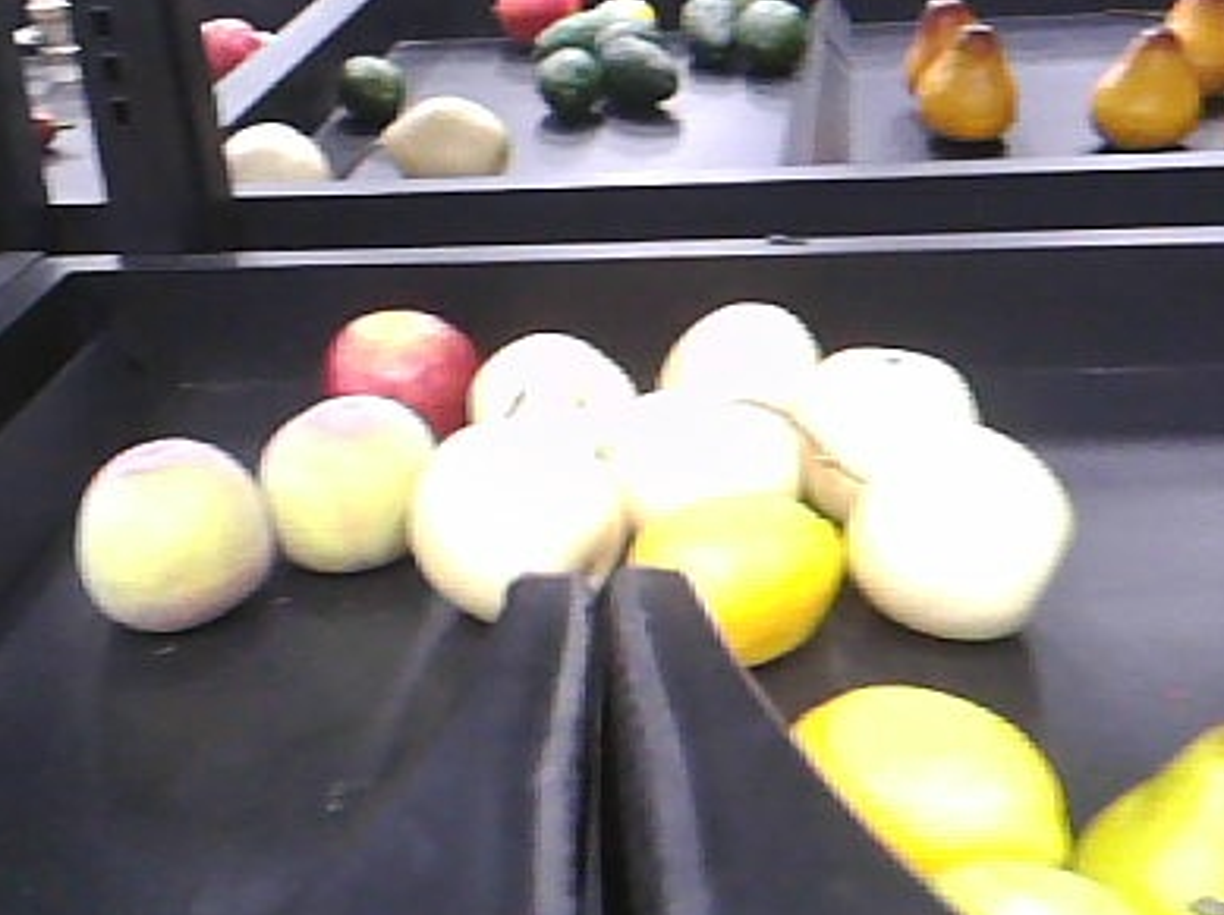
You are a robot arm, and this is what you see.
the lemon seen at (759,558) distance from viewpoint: 57.4 centimetres
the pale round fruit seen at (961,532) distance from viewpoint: 56.9 centimetres
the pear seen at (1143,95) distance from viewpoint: 111.3 centimetres
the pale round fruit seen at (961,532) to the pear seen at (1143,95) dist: 64.5 centimetres
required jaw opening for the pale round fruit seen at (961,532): 7.3 centimetres
